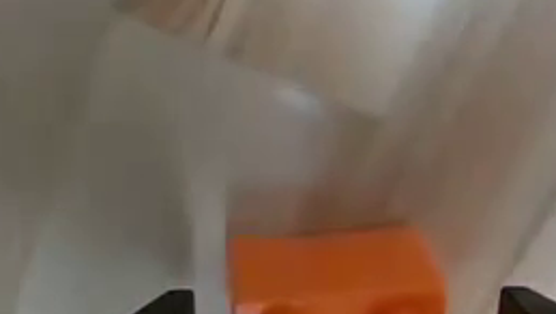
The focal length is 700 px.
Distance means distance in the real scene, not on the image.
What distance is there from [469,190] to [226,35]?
0.160 feet

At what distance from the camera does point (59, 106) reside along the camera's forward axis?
10.5 cm

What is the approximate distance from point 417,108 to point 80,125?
5.3 centimetres

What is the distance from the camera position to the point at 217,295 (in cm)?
12.0

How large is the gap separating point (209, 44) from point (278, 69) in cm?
1.1

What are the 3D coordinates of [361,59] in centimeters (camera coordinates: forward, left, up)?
(10.8, -1.3, 1.5)

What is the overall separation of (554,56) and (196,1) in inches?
2.24

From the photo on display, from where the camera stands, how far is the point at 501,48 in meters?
0.110

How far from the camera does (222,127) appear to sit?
0.109 metres

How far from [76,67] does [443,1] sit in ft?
0.183

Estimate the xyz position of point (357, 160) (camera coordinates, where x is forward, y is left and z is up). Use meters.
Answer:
(0.114, -0.013, -0.001)

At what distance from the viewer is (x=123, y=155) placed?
109 millimetres

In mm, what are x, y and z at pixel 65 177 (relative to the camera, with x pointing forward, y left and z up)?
(109, 34, -3)

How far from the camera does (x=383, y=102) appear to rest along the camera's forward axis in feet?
0.364

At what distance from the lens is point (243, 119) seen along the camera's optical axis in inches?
4.30

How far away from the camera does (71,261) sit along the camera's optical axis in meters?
0.115

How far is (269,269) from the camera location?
10.7cm
